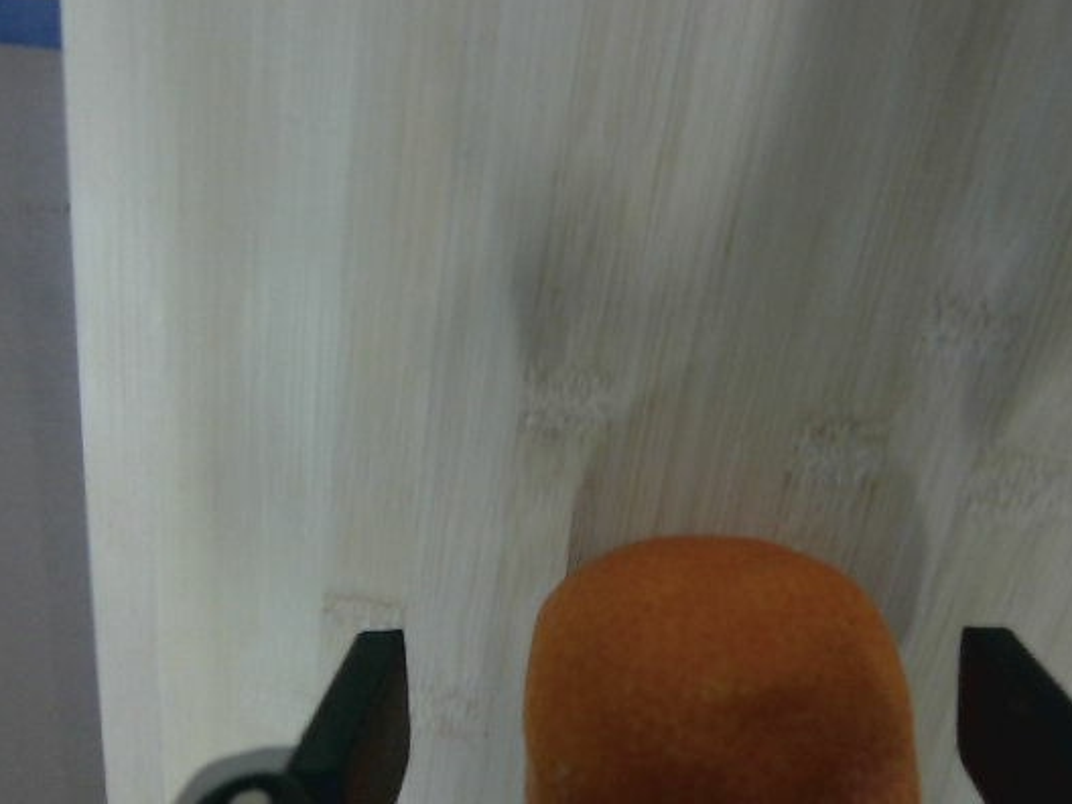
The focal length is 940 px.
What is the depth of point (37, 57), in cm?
15.7
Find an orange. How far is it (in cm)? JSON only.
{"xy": [711, 671], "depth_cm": 14.8}
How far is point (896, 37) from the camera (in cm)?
14.9
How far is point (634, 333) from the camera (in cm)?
17.0
